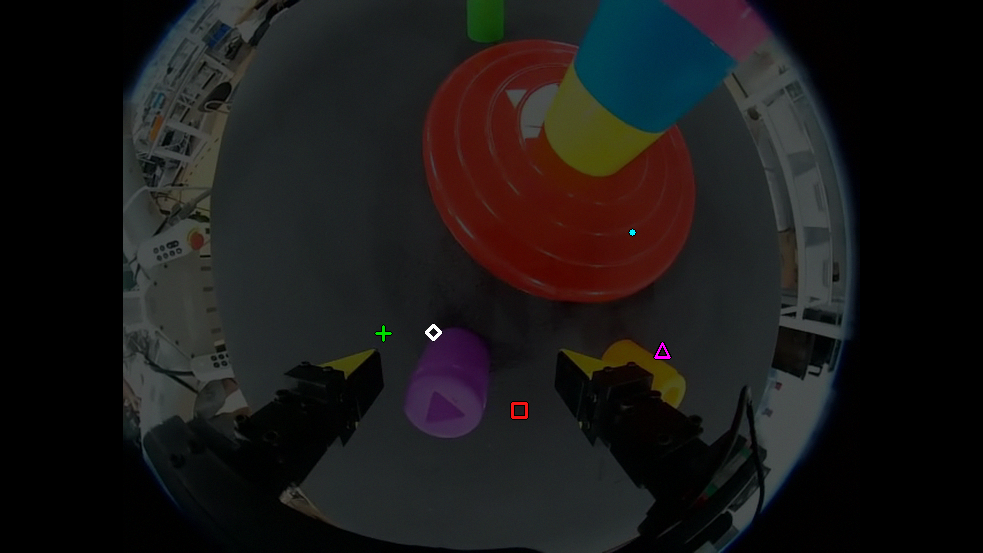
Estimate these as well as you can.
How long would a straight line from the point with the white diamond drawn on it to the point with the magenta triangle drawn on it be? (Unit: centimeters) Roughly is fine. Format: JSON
{"answer_cm": 15}
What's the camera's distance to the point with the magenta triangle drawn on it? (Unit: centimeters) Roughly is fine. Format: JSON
{"answer_cm": 13}
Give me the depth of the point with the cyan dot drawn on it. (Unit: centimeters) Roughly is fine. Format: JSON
{"answer_cm": 10}
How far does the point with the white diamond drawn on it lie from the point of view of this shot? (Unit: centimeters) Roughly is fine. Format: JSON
{"answer_cm": 13}
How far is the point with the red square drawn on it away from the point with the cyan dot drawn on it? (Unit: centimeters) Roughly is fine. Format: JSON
{"answer_cm": 12}
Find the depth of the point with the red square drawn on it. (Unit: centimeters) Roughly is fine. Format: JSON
{"answer_cm": 13}
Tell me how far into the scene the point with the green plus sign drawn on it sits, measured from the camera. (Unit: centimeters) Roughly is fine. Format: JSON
{"answer_cm": 13}
